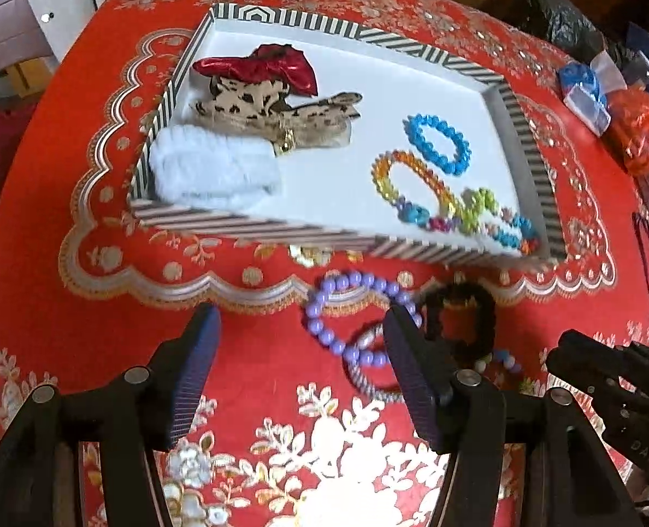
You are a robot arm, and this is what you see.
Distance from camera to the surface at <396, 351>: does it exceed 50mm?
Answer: Yes
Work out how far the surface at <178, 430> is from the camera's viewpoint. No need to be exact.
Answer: 73mm
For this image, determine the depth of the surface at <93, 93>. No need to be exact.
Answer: 214mm
